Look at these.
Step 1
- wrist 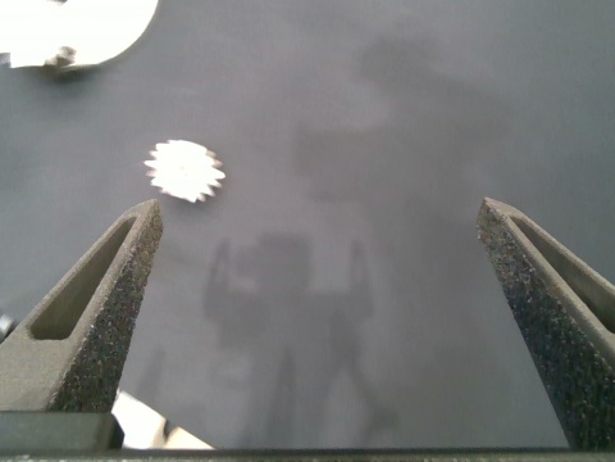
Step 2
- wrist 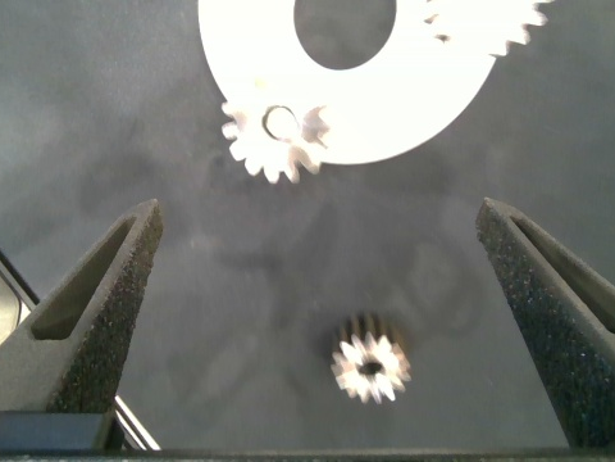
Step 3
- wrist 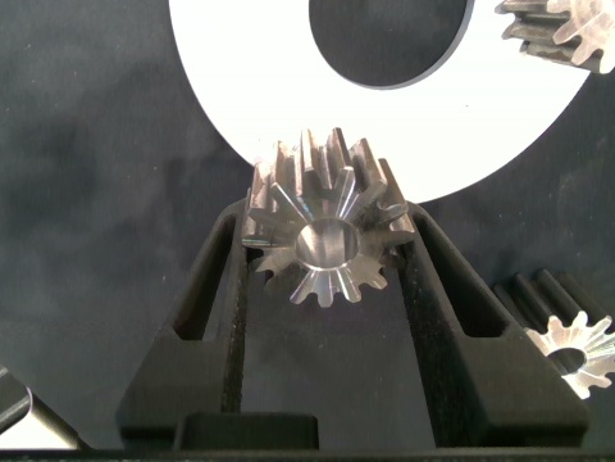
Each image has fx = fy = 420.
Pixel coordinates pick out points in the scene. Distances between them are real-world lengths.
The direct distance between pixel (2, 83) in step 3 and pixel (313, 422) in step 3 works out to 6 inches.
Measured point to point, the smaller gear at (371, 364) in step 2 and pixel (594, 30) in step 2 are 8 inches apart.
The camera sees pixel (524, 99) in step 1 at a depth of 13 inches.
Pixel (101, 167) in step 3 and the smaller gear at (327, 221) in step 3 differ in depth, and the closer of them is the smaller gear at (327, 221) in step 3.
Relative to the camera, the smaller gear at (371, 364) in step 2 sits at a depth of 9 inches.
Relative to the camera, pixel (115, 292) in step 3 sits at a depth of 7 inches.
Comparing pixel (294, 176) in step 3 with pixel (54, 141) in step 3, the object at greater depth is pixel (54, 141) in step 3.
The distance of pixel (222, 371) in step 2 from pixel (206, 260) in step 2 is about 3 inches.
